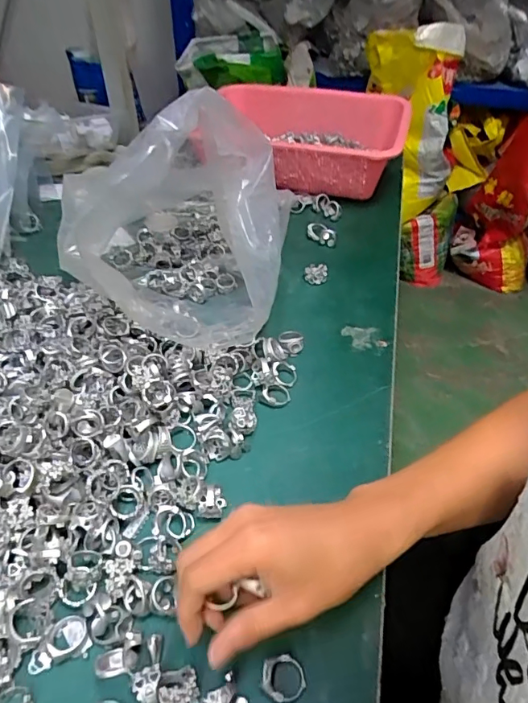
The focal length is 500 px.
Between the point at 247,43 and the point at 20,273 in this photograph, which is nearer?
the point at 20,273

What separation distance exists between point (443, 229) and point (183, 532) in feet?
5.39

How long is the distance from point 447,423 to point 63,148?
45.68 inches

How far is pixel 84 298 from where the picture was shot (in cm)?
47.9

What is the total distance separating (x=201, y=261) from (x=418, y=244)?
1352mm

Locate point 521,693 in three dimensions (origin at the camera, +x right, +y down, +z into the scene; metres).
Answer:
(0.114, 0.151, 0.219)

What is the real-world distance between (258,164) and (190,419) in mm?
239

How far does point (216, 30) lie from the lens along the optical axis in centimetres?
168.6

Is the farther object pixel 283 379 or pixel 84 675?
pixel 283 379

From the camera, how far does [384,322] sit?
517 mm

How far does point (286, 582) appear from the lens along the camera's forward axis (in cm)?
25.8

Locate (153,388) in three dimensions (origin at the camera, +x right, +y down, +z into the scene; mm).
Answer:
(-87, 29, 390)

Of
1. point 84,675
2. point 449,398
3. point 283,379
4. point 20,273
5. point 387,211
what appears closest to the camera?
point 84,675

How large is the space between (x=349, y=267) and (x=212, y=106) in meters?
0.24

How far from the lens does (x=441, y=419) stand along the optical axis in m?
1.40

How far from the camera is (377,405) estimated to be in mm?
438

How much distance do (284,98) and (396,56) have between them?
2.868 feet

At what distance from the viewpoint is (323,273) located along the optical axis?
56.6 cm

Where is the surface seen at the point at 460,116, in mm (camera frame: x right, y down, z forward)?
(665, -795, 1683)

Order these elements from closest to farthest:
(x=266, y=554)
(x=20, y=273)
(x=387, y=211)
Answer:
(x=266, y=554), (x=20, y=273), (x=387, y=211)

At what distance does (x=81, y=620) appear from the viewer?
0.31 meters

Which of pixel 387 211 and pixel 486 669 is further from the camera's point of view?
pixel 387 211

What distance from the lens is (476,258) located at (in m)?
1.76
